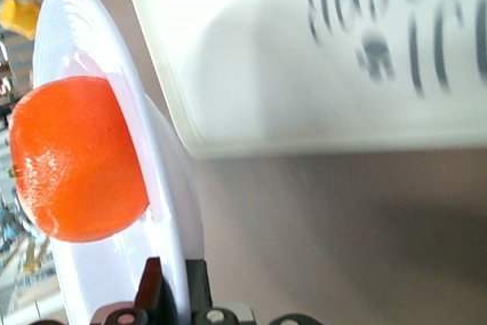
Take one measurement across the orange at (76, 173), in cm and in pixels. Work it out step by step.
Actual size ≈ 6.6 cm
Edge pixels: (49, 84), (96, 239)
Size in the image = √((96 - 49)² + (239 - 84)²) = 162 px
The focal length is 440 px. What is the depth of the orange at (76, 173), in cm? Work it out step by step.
Distance = focal length · actual size / size in the image = 440 · 6.6 / 162 = 17.9 cm
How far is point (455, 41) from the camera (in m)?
0.157
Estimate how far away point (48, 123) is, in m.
0.167
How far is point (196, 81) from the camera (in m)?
0.382
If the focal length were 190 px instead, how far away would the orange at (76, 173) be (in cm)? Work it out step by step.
Distance = focal length · actual size / size in the image = 190 · 6.6 / 162 = 7.7 cm
